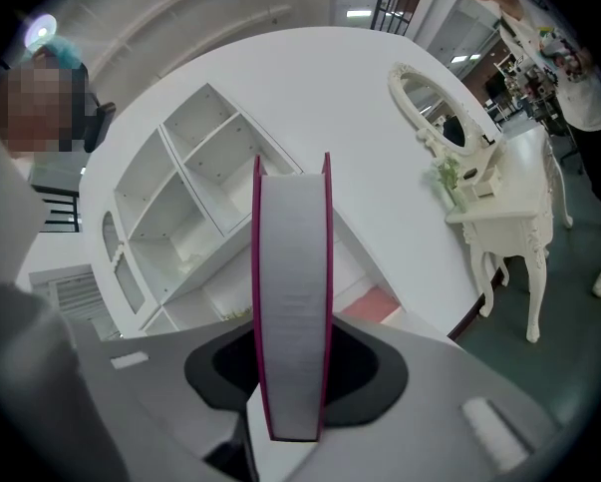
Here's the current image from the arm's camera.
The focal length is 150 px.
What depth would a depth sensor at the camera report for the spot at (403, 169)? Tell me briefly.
Roughly 0.615 m from the viewpoint.
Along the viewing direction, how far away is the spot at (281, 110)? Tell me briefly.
0.621 m or so.
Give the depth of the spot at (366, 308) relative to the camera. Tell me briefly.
0.541 m.
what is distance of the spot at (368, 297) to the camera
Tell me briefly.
About 0.589 m.
